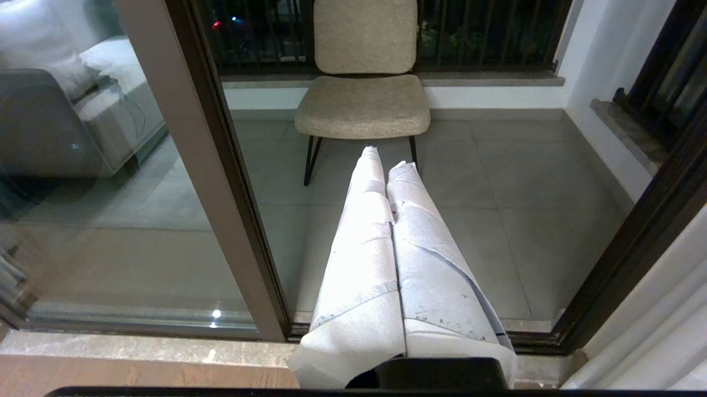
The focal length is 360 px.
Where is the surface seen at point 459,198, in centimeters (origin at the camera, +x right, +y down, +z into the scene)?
(48.8, -4.5, 168.3)

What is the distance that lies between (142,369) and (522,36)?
2.313 m

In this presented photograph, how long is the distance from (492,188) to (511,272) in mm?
476

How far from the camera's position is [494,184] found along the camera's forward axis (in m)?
1.729

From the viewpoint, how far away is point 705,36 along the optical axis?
52.55 inches

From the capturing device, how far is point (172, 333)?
1.193m

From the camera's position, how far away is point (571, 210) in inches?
62.42

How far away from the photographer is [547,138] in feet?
6.358

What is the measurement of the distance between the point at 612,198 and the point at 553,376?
0.983 m

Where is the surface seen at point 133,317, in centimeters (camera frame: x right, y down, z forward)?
(-75.4, 37.1, 119.6)

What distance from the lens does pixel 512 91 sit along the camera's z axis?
2051mm

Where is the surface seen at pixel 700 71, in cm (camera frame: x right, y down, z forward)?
(134.0, -53.9, 137.2)

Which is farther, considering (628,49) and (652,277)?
(628,49)

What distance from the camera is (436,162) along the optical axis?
1.866 metres

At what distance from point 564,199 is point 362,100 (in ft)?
3.423

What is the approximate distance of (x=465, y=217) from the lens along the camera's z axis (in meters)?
1.601

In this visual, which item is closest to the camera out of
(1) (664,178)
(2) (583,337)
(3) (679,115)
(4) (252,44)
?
(1) (664,178)

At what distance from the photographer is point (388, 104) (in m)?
1.620

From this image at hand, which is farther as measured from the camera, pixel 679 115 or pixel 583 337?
pixel 679 115

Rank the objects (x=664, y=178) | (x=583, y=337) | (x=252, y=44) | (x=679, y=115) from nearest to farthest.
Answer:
(x=664, y=178) < (x=583, y=337) < (x=679, y=115) < (x=252, y=44)

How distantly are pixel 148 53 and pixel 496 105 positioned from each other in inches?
79.01

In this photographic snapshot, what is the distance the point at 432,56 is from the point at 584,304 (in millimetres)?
1591

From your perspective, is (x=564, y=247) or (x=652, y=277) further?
(x=564, y=247)
